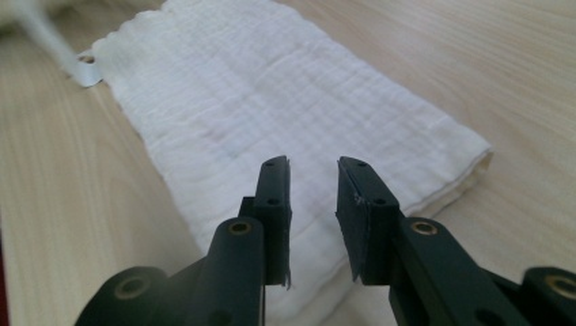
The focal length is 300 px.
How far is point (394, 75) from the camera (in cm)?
18.5
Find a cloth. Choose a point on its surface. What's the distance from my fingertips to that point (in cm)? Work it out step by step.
Where the fingertips would meet: pixel (310, 179), depth ≈ 11.2 cm
Cloth: pixel (241, 91), depth ≈ 19.5 cm
Ahead = object depth − fingertip depth = 19.5 − 11.2 = 8.3 cm
Right of the fingertips ≈ -3.9 cm
Down from the fingertips ≈ -5.3 cm
Total distance = √(ahead² + right² + down²) = √(8.3² + (-3.9)² + (-5.3)²) = 10.6 cm
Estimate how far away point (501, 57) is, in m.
0.177
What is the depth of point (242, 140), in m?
0.173
